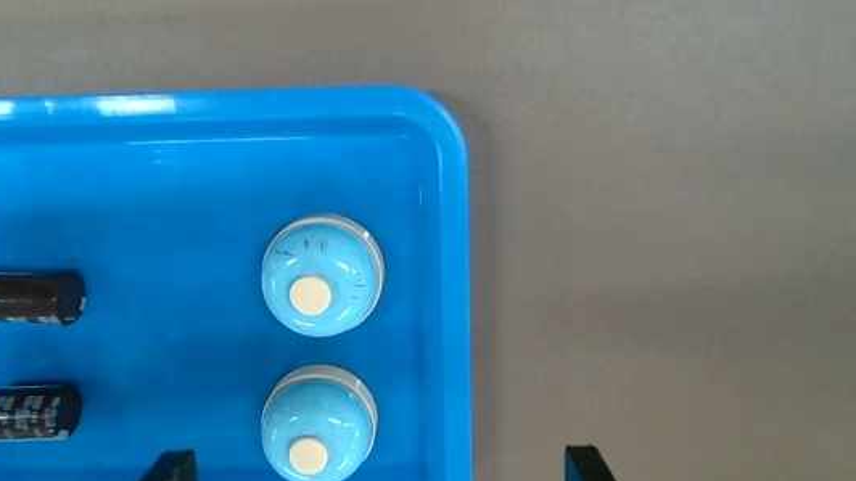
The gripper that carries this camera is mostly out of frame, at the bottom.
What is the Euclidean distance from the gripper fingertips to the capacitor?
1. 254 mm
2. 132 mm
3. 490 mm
1.
